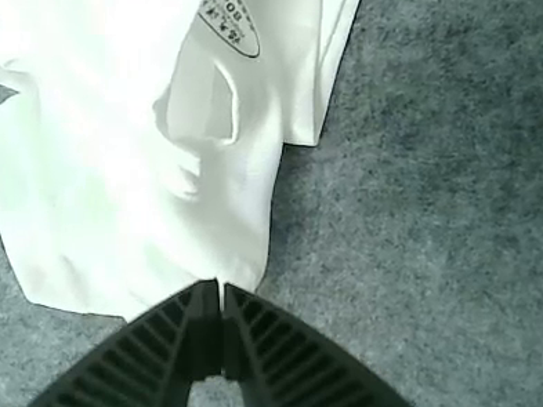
1. Estimate the distance from the camera to the spot at (387, 349).
A) 42 centimetres
B) 22 centimetres
C) 81 centimetres
B
2. How far away does the spot at (417, 6) sit from the point where this was shot?
A) 20 centimetres
B) 12 centimetres
C) 55 centimetres
D) 33 centimetres
A
3. Any idea how far the spot at (353, 77) is from the spot at (387, 349)?
A) 3 centimetres
B) 9 centimetres
C) 5 centimetres
B
